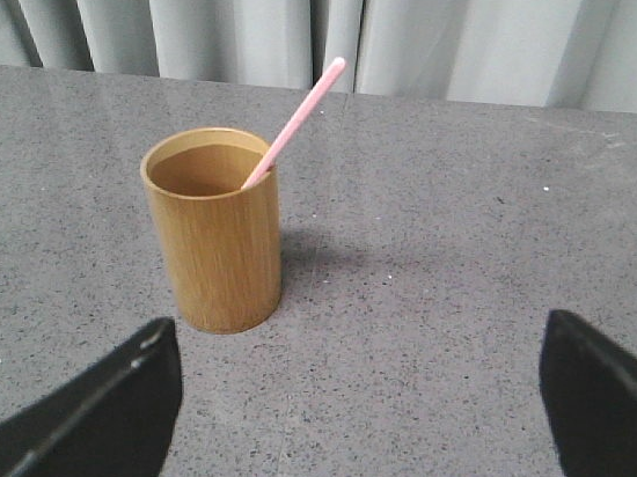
the bamboo holder at pixel (218,230) left/right from fingers: Left 9.1 centimetres
horizontal and vertical gripper correction for the pale pink chopstick at pixel (336,68): Left 1.7 centimetres, then up 3.0 centimetres
range to the pale pink chopstick at pixel (336,68): 30.4 centimetres
